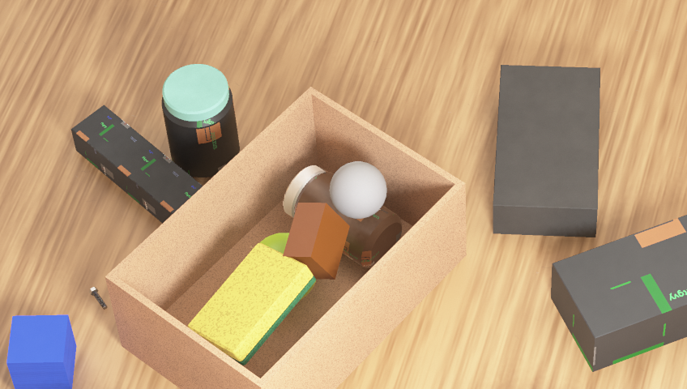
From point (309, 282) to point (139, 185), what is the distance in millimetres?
256

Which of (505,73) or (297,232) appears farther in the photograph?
(505,73)

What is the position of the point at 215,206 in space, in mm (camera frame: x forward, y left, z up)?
(2186, 127, -12)

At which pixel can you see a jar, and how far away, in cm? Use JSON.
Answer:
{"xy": [199, 120], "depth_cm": 224.1}

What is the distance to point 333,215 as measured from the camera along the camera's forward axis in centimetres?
213.8

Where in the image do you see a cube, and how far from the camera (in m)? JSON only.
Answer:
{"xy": [41, 352], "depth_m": 2.129}

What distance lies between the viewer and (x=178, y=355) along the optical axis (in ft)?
6.902

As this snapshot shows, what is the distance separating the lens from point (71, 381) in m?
2.166

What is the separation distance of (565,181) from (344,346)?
11.71 inches

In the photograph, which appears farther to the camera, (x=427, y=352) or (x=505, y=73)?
(x=505, y=73)

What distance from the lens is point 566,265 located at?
215.2cm

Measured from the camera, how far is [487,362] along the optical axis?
216.1 centimetres

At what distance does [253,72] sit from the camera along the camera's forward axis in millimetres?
2404

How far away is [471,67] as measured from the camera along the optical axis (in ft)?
7.848

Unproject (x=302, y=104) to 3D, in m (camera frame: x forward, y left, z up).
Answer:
(2.221, 0.041, 0.090)

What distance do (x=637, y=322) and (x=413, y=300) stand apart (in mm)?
229

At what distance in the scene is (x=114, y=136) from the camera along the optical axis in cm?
231.0

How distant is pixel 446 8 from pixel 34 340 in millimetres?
623
